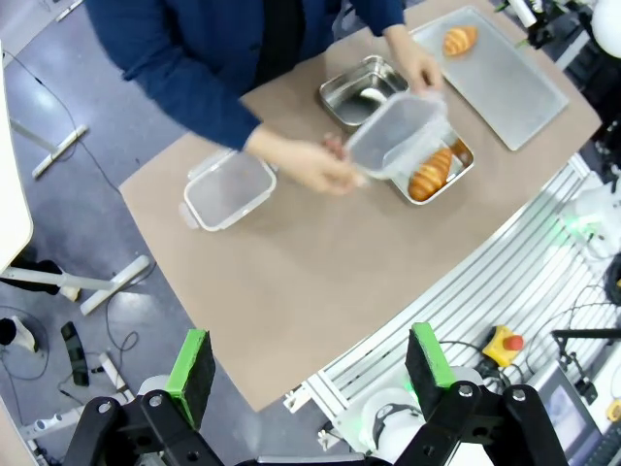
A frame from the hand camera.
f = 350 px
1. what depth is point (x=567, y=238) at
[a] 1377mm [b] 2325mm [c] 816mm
c
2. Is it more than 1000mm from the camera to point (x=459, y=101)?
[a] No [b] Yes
a
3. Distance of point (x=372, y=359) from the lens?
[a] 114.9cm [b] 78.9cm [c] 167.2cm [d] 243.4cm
b
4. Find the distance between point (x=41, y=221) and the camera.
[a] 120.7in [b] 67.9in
b
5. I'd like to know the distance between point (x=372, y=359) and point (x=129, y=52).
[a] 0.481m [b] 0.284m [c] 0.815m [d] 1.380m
c
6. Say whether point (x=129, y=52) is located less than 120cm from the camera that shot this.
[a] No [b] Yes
b
